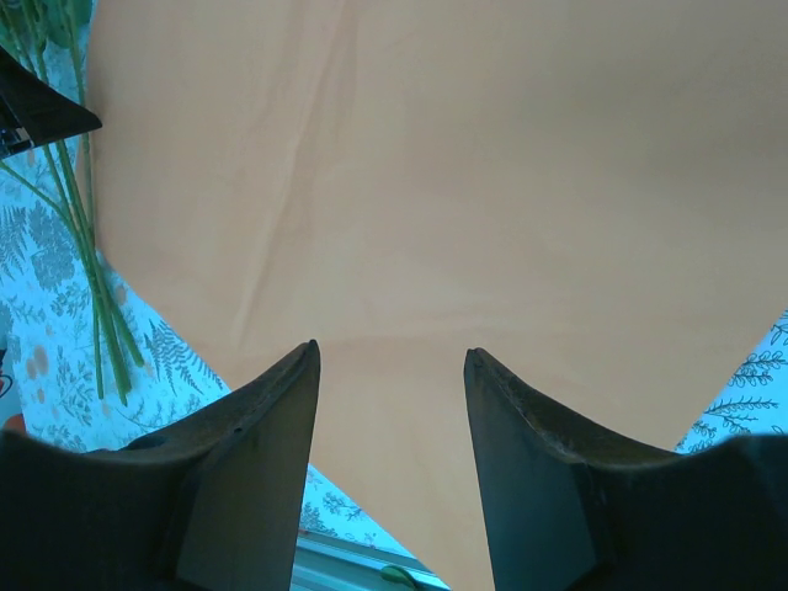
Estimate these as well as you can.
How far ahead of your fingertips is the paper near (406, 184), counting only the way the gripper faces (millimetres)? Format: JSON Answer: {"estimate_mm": 152}
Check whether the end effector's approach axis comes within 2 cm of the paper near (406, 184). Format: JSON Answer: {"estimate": false}
